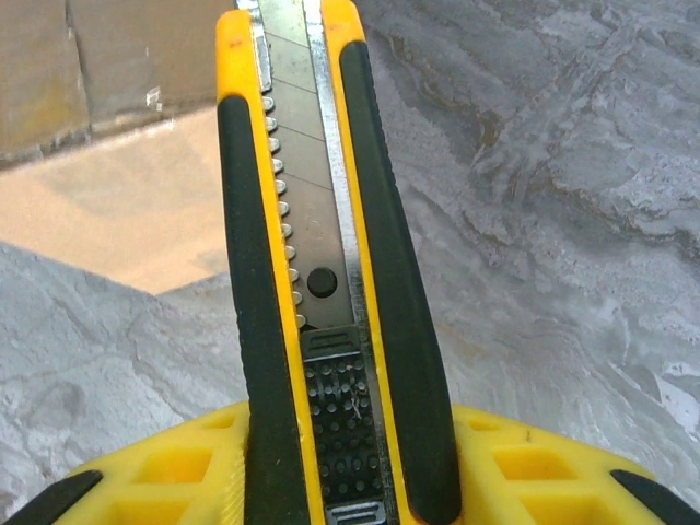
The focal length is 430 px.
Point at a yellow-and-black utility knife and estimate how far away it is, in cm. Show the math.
Position in the image: (316, 273)
Opposite edges: (231, 270), (414, 257)
Apparent size = sqrt((414 - 231)^2 + (270 - 257)^2) = 183 px
Physical size: about 3.2 cm
Distance = focal length * physical size / apparent size = 430 * 3.2 / 183 = 7.5 cm
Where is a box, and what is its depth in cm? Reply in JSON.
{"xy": [100, 65], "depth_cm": 13.6}
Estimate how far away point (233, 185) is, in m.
0.08
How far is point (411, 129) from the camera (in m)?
0.32
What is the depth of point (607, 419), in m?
0.27
